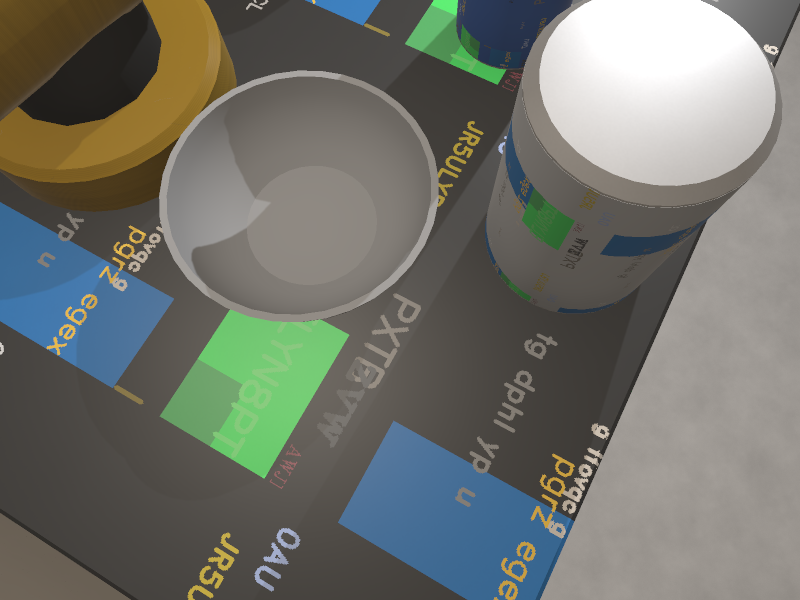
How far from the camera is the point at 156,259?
0.928 ft

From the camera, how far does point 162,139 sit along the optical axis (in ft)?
0.865

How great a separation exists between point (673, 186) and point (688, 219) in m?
0.019

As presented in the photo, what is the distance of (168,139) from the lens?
0.869 ft

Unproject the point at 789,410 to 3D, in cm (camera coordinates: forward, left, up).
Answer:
(93.5, -58.2, -16.5)

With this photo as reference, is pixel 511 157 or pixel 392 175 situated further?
pixel 392 175

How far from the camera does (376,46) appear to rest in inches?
12.46

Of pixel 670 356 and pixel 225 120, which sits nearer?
pixel 225 120

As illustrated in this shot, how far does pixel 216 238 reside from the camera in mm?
270

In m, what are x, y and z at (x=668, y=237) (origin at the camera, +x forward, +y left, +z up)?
(0.193, -0.083, 0.019)

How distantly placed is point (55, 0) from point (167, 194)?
0.076m

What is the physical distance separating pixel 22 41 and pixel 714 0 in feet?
1.033

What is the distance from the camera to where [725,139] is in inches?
6.74

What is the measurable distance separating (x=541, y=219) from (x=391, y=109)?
93 millimetres

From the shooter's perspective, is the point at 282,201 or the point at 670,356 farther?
the point at 670,356

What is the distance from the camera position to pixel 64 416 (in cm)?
26.2

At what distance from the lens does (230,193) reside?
0.919 ft
